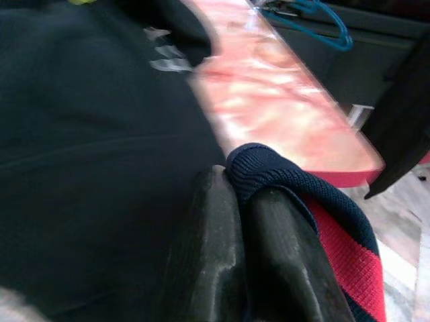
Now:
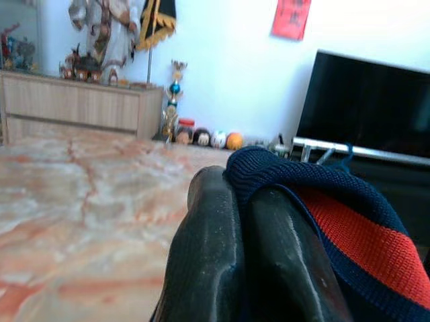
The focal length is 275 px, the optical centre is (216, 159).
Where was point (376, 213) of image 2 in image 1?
on the gripper
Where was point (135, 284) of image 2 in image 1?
out of view
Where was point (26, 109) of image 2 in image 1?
out of view
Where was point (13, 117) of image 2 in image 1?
out of view
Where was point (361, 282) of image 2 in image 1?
on the gripper
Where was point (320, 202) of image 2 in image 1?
on the gripper
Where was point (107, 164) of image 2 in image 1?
out of view
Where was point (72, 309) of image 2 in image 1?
out of view
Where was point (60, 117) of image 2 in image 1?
out of view
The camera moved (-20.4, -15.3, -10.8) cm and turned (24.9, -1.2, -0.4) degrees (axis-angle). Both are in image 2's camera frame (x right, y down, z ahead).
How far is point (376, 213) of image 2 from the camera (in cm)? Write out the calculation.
In image 1: it moves with the camera, so can't triangulate
Depth ≈ 7.5 cm
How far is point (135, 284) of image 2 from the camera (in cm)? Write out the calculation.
In image 1: out of view, so can't triangulate
Depth ≈ 33.9 cm
